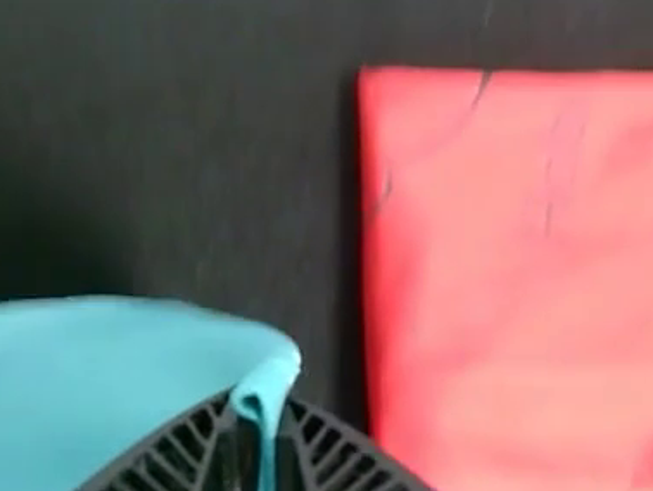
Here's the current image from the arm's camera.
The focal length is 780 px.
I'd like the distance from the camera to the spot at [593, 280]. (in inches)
approx. 10.7 in
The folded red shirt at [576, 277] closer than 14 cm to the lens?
no
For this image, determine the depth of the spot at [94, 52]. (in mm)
approx. 293 mm
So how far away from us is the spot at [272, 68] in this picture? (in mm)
approx. 297 mm
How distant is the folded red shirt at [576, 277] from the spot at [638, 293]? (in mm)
approx. 22 mm
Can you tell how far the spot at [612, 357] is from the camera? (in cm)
approx. 26.3 cm
